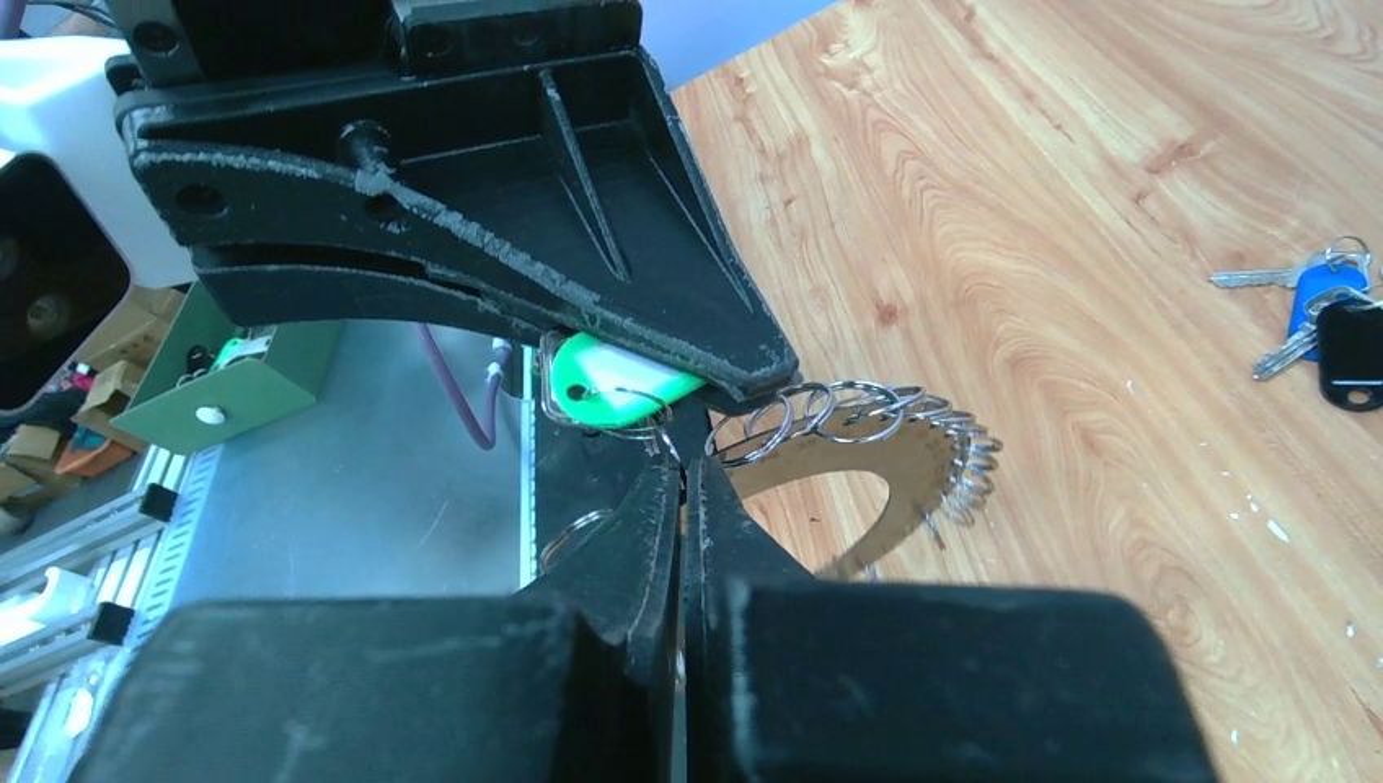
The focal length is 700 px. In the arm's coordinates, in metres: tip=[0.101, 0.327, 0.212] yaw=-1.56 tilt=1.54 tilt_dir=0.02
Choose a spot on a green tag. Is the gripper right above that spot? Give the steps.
Green tag: at (612, 387)
Going straight down, the gripper lands at: (872, 695)
Error right in the image ≈ -0.001 m
Error up in the image ≈ 0.010 m
Image right, in the arm's axes = (cos(yaw), sin(yaw)) = (cos(-1.56), sin(-1.56)) = (0.011, -1.000)
Image up, in the arm's axes = (-sin(yaw), cos(yaw)) = (1.000, 0.011)
Move = error right · image right + error up · image up = -0.001 · (0.011, -1.000) + 0.010 · (1.000, 0.011) = (0.010, 0.001) m
Goal = tip + move = (0.101, 0.327) + (0.010, 0.001) = (0.111, 0.328) m
Distance to move = √(0.010² + 0.001²) = 0.010 m
Lined up (within 0.02 m)? 0.010 < 0.02, so yes
